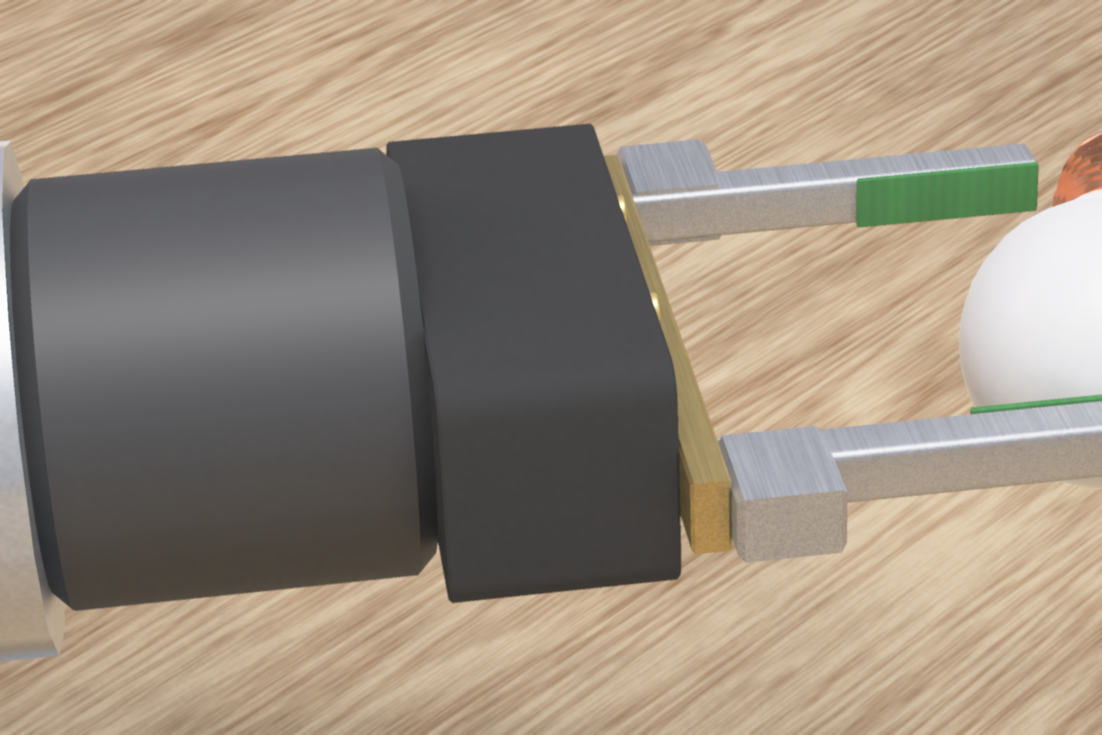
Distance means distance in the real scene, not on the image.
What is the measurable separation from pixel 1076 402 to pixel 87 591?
0.151m

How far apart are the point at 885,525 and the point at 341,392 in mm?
282

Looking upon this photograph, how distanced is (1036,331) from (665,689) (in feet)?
0.707

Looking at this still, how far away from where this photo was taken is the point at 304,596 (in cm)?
68.7

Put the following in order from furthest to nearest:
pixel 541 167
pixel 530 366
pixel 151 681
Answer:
pixel 151 681 → pixel 541 167 → pixel 530 366

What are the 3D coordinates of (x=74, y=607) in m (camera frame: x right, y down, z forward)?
(-0.073, 0.037, 0.479)

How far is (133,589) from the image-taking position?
0.474 metres

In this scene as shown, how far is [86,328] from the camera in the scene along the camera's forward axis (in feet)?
1.494

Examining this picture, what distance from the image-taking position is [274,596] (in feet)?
2.255

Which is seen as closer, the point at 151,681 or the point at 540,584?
the point at 540,584

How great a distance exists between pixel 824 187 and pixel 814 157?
318 mm

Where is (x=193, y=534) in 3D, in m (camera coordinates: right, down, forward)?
(-0.053, 0.025, 0.464)

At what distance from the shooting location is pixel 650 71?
883 mm

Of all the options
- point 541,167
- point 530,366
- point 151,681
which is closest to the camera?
point 530,366

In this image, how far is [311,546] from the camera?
47.0 cm

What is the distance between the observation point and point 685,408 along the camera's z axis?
464 millimetres

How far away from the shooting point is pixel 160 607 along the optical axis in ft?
2.240

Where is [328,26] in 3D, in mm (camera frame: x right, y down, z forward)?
(-64, -98, 898)

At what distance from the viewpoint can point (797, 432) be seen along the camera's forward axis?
458 millimetres

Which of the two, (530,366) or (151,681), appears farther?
(151,681)

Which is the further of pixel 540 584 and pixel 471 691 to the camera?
pixel 471 691

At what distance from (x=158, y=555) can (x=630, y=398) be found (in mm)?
76

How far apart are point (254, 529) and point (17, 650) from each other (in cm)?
4.3
